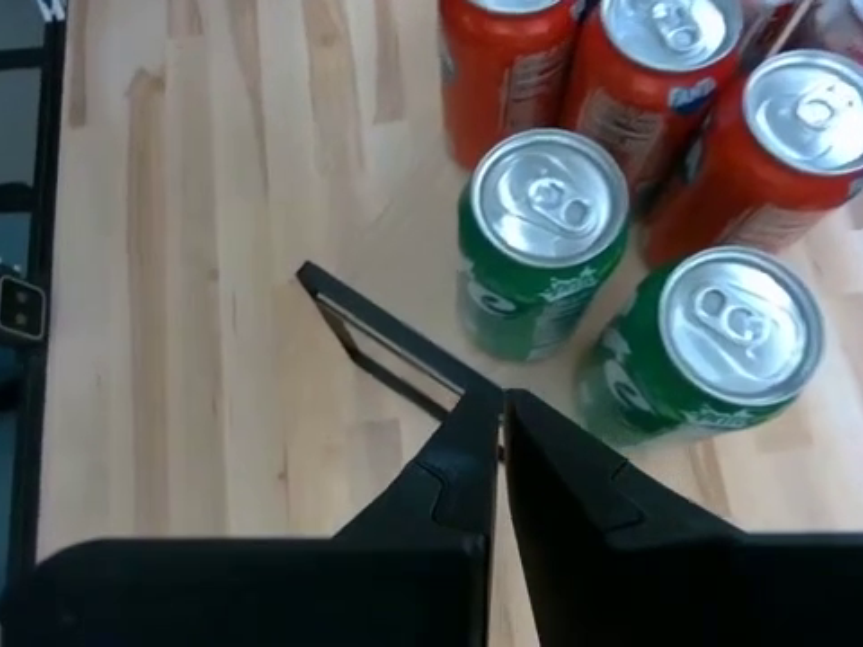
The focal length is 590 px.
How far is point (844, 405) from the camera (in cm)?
44.4
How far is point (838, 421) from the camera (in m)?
0.441
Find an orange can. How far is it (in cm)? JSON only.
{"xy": [504, 36], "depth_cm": 23.8}
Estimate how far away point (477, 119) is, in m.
0.289
